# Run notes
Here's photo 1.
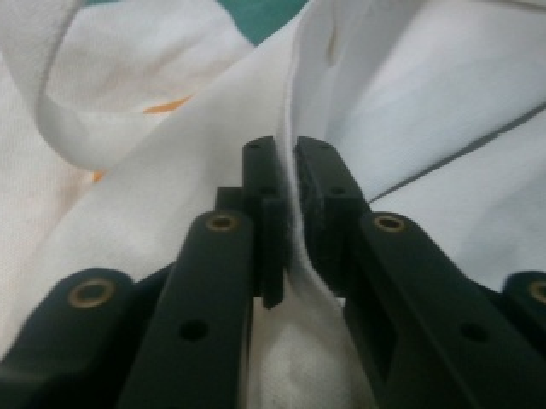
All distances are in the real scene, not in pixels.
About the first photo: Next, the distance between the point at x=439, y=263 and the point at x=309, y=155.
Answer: That's roughly 0.045 m.
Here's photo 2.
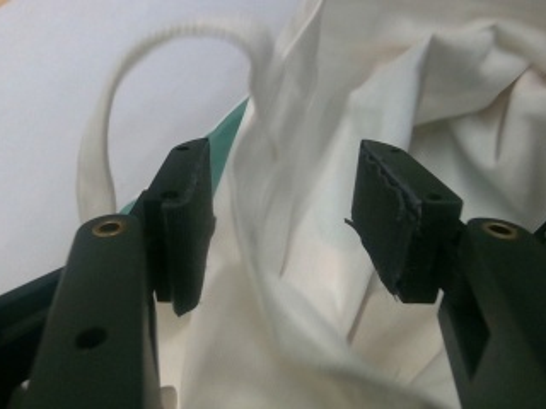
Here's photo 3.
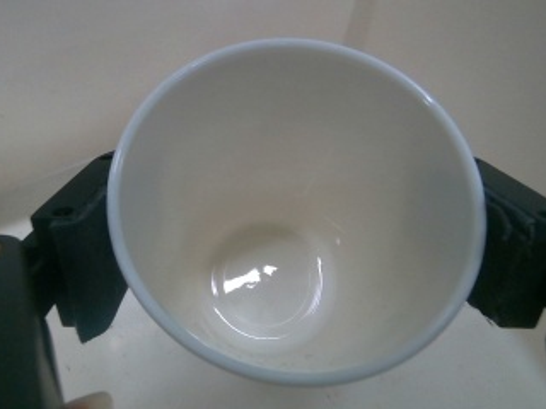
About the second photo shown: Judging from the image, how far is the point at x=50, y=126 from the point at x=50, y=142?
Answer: Roughly 0.014 m in a straight line.
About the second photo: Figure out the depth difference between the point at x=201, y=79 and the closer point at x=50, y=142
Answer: Roughly 0.039 m.
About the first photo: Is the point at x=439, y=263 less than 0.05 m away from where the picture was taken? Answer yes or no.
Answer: No.
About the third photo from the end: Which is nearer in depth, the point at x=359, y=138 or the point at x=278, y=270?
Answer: The point at x=278, y=270 sits closer.
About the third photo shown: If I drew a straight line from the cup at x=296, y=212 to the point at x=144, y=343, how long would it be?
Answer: roughly 0.083 m
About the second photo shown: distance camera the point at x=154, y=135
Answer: I'd estimate 0.261 m.
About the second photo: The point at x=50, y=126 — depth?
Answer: Close to 0.258 m.
